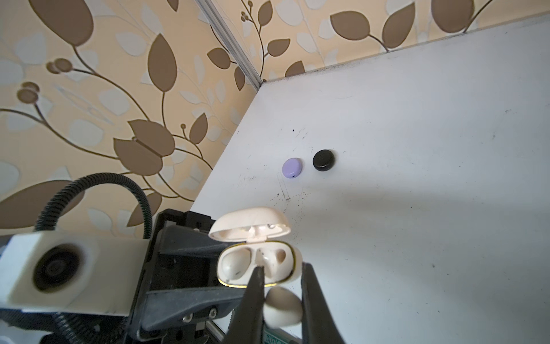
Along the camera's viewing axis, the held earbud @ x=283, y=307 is 6.7 centimeters out.
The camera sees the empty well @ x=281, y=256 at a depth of 12.0 centimeters.
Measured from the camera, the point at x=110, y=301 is 13.4 centimeters away.
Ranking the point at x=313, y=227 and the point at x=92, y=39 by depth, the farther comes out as the point at x=92, y=39.
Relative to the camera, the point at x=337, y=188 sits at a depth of 39.2 centimeters.
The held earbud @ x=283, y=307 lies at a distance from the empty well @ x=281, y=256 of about 5.4 centimeters.
